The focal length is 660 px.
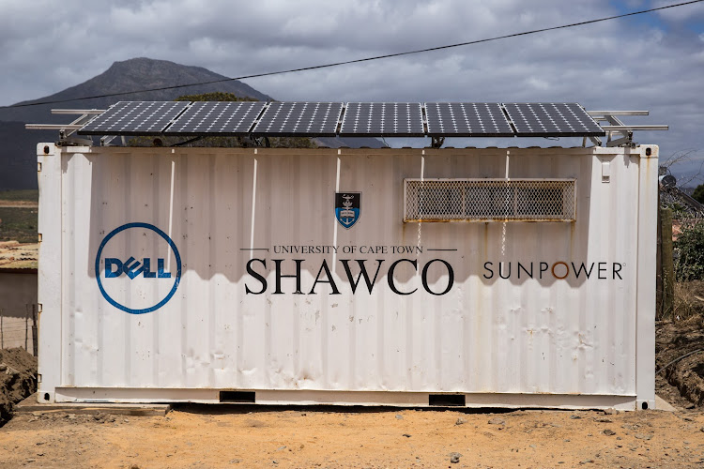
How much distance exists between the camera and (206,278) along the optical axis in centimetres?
690

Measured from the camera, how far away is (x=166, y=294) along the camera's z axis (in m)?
6.90

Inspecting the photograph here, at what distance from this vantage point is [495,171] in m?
6.78

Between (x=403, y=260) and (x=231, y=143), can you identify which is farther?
(x=231, y=143)

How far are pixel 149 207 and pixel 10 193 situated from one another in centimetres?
8096

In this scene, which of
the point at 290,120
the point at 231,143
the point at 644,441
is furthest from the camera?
the point at 231,143

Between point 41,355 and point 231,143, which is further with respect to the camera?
point 231,143

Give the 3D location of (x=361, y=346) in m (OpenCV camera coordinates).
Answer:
(0.10, 1.16, 6.87)

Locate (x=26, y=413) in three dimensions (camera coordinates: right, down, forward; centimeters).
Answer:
(-334, 183, 680)

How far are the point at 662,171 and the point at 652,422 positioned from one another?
642 cm

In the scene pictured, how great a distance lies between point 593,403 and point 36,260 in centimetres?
2706

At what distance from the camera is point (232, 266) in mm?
6891

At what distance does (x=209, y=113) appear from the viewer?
725cm

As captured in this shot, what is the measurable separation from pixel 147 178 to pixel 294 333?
221cm

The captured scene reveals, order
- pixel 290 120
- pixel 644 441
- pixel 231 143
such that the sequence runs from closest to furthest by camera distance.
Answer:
pixel 644 441, pixel 290 120, pixel 231 143

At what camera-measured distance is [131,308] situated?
6918 millimetres

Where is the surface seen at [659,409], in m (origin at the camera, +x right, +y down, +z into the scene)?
(3.21, 1.83, 6.93)

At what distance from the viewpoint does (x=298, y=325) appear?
6902 millimetres

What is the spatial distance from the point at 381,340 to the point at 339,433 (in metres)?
1.04

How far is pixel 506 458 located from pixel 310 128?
11.6 ft

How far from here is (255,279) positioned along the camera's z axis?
6895mm

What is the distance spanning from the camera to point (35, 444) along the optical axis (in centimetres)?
596
